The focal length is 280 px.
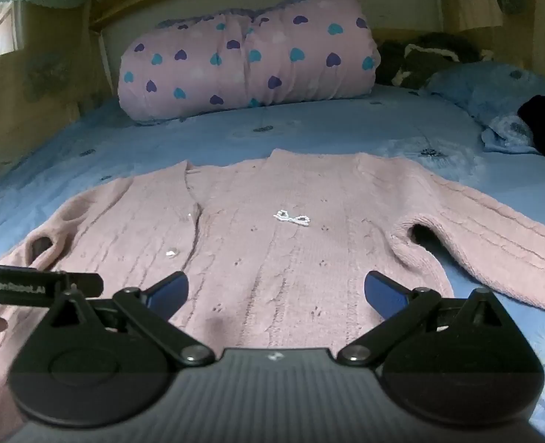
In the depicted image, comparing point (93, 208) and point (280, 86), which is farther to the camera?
point (280, 86)

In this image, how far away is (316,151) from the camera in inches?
16.81

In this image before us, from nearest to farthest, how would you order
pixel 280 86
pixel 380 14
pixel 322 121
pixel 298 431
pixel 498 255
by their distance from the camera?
pixel 298 431
pixel 498 255
pixel 322 121
pixel 280 86
pixel 380 14

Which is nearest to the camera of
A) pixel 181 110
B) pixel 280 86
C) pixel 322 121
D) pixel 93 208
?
pixel 93 208

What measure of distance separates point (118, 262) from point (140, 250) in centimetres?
2.9

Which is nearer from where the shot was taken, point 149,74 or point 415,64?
point 149,74

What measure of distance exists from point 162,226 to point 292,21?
2.317 ft

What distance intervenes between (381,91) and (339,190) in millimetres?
743

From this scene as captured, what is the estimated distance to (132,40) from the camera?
1.165 m

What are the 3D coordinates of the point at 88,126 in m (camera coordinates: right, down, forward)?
(-0.939, -0.469, 1.106)

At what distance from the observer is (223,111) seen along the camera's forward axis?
2.683 ft

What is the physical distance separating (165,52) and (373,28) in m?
0.968

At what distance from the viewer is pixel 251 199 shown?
31.7 cm

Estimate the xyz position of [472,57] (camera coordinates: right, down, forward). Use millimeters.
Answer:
(815, -659, 739)

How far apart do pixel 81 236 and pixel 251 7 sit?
1290mm

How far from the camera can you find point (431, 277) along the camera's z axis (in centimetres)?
16.7

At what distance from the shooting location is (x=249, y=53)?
0.684m

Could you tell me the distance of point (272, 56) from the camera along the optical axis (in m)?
0.675

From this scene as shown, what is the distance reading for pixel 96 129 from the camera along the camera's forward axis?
3.426 feet

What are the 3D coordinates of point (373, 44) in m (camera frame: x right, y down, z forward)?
(0.297, -0.516, 0.642)

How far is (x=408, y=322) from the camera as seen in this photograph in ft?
0.223

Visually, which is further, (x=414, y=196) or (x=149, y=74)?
(x=149, y=74)

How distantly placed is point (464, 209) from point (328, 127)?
0.370 meters
